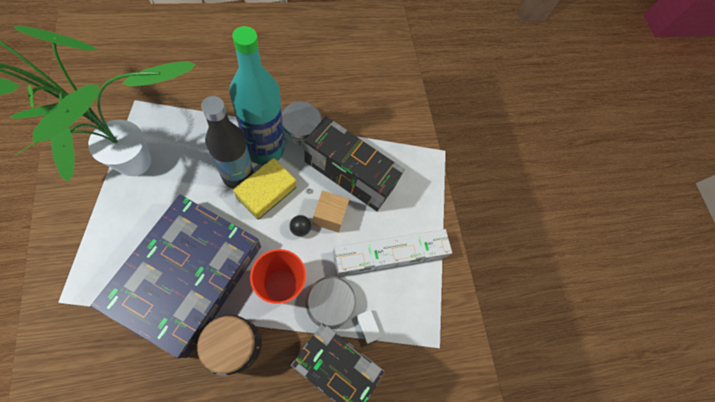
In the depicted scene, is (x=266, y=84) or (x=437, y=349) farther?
(x=437, y=349)

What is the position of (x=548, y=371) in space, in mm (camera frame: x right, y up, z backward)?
(734, -654, -1517)

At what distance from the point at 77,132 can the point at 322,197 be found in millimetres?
394

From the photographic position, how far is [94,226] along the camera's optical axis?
688 mm

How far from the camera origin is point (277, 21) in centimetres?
90.1

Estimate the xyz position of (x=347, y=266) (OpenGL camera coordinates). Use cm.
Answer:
(-1.7, -11.4, -68.2)

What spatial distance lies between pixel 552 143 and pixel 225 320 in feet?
5.91

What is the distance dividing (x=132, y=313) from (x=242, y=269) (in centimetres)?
17.2

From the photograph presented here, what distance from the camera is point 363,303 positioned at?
701 mm

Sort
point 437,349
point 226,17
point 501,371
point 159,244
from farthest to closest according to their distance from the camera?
1. point 501,371
2. point 226,17
3. point 437,349
4. point 159,244

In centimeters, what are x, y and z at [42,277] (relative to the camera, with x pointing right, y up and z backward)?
(-51.8, -12.7, -65.0)

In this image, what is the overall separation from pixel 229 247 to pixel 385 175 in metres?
0.29

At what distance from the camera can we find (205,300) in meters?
0.61

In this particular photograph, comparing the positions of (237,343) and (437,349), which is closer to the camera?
(237,343)

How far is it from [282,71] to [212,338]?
562 millimetres

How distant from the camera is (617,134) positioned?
1971 mm

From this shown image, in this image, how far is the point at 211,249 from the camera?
0.64m

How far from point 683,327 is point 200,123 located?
2.01 metres

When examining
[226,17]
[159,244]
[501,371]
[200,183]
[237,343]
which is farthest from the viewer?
[501,371]

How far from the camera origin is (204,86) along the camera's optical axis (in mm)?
817

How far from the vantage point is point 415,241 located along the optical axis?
71.5 centimetres

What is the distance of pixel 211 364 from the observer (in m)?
0.55

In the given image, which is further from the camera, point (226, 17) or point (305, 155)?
point (226, 17)
